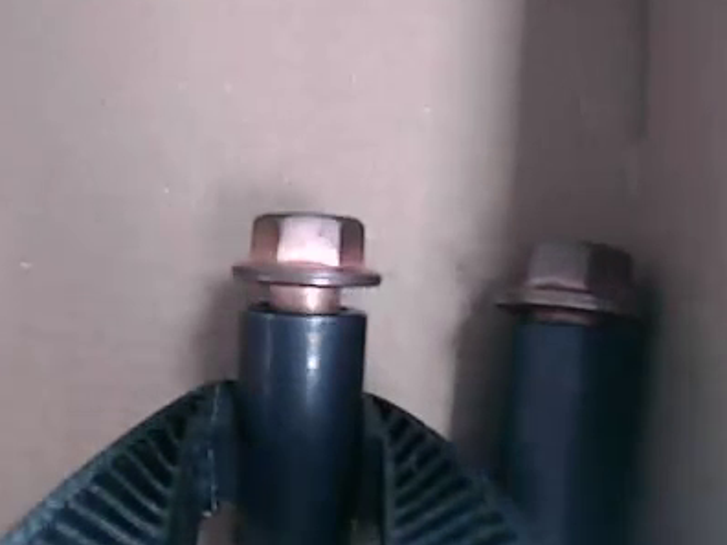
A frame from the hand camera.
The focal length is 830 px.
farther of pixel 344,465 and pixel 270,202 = pixel 270,202
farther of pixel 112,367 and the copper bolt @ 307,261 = pixel 112,367
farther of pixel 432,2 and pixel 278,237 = pixel 432,2
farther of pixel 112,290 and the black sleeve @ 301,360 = pixel 112,290
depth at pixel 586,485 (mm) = 125
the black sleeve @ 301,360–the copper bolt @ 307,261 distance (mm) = 14
